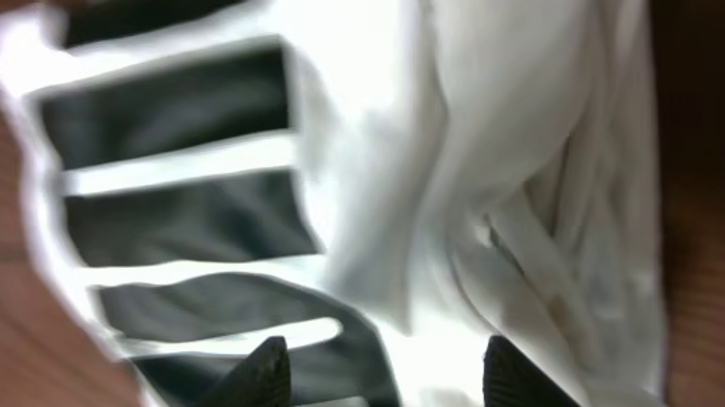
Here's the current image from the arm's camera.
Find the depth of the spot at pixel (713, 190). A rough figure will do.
~5 inches
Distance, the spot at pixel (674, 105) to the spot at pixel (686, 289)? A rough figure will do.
~2 inches
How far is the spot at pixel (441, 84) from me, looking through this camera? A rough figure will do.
~4 inches
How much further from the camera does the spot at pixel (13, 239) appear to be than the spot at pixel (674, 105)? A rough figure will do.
~5 inches
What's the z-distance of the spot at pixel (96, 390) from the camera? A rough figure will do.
~9 inches
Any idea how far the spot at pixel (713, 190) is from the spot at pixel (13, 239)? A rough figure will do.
~12 inches
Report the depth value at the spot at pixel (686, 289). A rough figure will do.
~5 inches
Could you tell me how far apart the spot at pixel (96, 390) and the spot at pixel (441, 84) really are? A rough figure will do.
~9 inches
